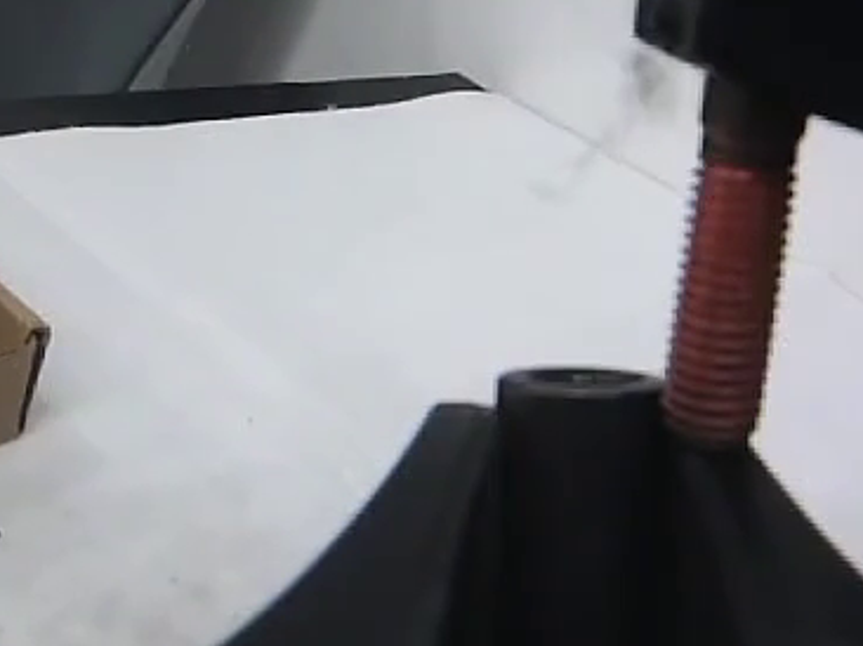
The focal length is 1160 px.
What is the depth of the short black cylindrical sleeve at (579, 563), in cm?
10.2
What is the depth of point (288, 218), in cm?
56.6
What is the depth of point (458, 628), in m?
0.09
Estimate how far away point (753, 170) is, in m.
0.10
